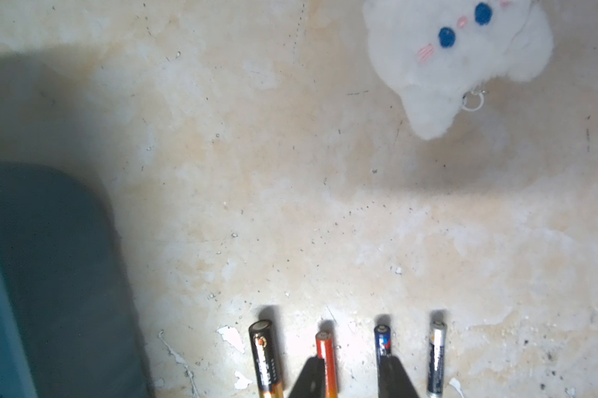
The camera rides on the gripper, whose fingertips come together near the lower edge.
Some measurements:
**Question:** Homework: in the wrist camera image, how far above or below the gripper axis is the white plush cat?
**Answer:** Approximately 95 mm up.

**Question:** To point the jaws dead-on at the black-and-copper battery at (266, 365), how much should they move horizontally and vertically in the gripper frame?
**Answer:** The in-plane displacement from the gripper axis to the black-and-copper battery at (266, 365) amounts to 47 mm left and 63 mm down.

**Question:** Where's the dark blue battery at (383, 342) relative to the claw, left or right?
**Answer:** The answer is right.

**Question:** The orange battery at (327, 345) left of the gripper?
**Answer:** Yes.

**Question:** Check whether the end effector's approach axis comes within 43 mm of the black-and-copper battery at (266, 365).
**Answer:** No.

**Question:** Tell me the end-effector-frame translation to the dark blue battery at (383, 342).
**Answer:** The TCP reaches the dark blue battery at (383, 342) after a tool-frame translation of 21 mm right, 48 mm down and 54 mm forward.

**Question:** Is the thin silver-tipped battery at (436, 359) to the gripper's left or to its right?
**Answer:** I'm going with right.

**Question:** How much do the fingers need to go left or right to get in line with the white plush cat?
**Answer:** Looks like 42 mm right.

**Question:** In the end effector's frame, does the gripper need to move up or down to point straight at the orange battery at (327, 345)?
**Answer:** To aim directly at the orange battery at (327, 345), the end effector must shift, in its own frame, down.

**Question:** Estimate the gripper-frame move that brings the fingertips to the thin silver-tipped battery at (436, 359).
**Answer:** Go 51 mm right, 55 mm down and 50 mm forward.

